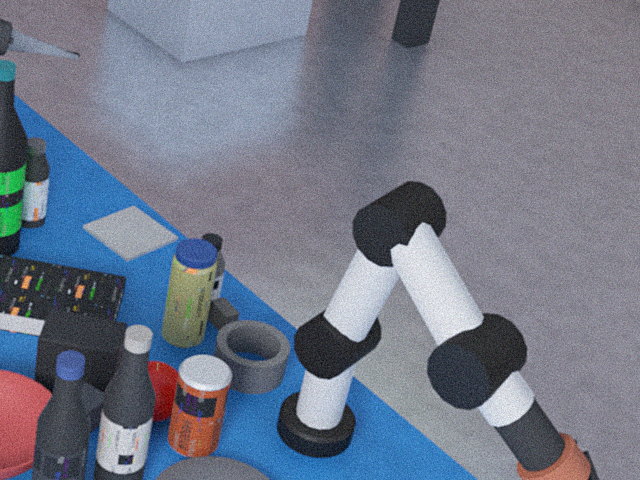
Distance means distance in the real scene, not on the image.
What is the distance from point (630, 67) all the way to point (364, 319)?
3.50 meters

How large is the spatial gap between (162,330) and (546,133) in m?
2.64

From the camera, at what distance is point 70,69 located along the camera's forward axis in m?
3.99

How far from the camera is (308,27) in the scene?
4.58 metres

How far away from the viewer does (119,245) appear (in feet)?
6.55

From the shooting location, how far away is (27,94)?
381.4cm

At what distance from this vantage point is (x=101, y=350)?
5.429 feet

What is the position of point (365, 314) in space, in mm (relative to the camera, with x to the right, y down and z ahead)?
(55, 90, 1579)

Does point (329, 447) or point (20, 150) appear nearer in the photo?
point (329, 447)

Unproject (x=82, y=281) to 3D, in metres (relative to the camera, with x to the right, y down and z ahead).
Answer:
(-0.340, 0.059, 1.864)

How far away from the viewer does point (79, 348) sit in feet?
5.43

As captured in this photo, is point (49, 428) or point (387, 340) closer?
point (49, 428)

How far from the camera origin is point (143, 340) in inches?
57.66

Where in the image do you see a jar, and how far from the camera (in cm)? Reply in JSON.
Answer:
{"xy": [189, 293], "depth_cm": 177.1}

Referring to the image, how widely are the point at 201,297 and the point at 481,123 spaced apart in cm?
257.4

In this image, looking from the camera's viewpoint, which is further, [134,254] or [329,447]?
[134,254]

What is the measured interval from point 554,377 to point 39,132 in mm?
1502

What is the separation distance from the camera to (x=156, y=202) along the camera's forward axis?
3.47 metres
